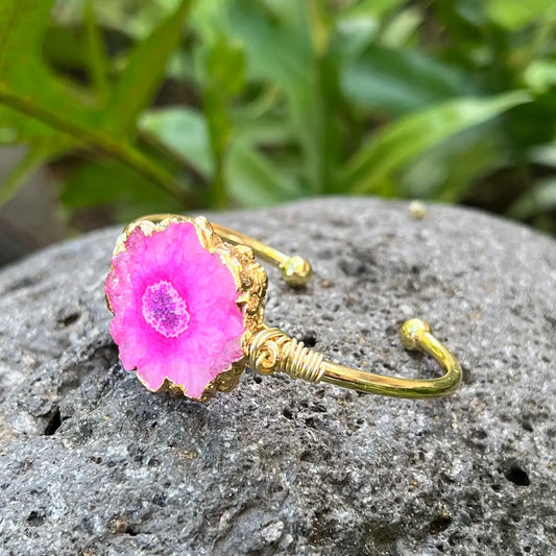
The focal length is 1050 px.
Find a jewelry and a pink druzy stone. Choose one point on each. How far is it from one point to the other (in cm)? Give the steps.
Jewelry: at (221, 315), depth ≈ 17.8 cm
Pink druzy stone: at (174, 310), depth ≈ 18.0 cm
Offset in the image plane ≈ 0.8 cm
Depth offset = 18.0 - 17.8 = 0.2 cm
Straight-line distance = √(offset in the image plane² + depth offset²) = √(0.8² + 0.2²) = 0.8 cm
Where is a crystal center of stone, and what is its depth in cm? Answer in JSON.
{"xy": [165, 310], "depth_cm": 18.0}
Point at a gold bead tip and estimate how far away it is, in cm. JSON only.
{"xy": [413, 333], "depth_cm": 19.0}
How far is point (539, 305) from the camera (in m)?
0.210
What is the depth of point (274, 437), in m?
0.175
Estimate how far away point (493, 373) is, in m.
0.193
